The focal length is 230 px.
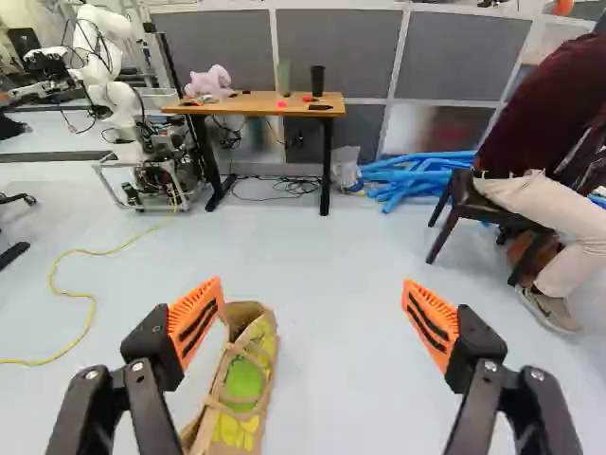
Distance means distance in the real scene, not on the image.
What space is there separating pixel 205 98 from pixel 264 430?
163.3cm

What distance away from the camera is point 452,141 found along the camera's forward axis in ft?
6.136

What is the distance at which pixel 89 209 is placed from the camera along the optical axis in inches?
70.69

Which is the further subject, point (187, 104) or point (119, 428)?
point (187, 104)

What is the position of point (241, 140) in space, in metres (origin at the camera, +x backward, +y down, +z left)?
(-1.909, -0.822, 0.589)

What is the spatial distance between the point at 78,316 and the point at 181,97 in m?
1.326

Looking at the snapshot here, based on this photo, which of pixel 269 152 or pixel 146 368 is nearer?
pixel 146 368

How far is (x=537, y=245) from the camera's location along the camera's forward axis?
42.10 inches

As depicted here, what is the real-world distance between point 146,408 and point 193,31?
76.12 inches

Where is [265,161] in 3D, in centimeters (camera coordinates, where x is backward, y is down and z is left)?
(-202.9, -68.4, 41.2)

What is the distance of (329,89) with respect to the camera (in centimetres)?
161.2

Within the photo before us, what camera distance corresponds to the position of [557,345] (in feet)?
3.206

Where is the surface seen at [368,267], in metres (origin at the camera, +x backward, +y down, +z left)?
(-1.330, 0.179, -0.340)

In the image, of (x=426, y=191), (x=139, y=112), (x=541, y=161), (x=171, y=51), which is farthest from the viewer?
(x=426, y=191)

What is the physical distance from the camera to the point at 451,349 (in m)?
0.117

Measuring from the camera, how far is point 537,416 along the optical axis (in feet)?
0.274

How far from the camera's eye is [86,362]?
36.57 inches

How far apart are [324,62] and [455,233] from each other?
148.0 centimetres

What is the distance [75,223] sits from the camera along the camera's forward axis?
1659 mm

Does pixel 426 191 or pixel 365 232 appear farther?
pixel 426 191

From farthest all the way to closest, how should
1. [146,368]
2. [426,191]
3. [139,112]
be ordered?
[426,191], [139,112], [146,368]

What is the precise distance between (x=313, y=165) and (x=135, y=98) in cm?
128.2

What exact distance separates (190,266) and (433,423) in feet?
4.462
